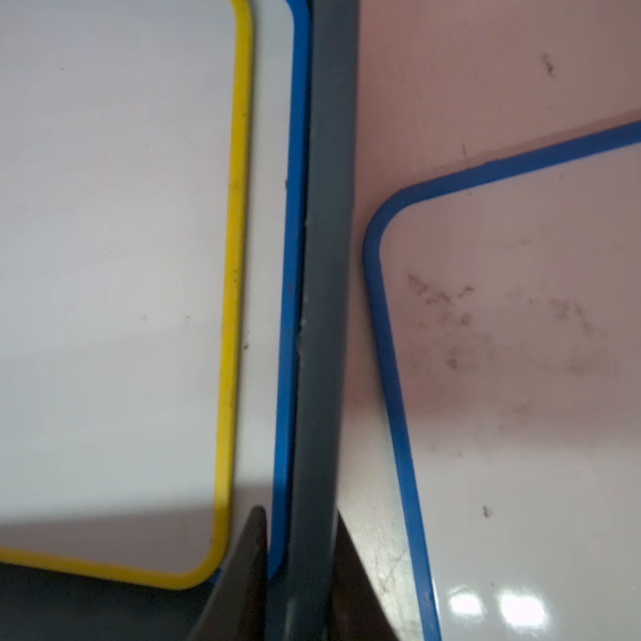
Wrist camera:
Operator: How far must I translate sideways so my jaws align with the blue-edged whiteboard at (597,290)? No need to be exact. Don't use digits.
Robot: Right ten centimetres
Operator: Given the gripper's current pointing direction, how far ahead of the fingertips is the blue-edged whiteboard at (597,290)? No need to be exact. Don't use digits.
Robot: Five centimetres
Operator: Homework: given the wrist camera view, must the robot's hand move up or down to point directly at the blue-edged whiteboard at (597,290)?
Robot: Up
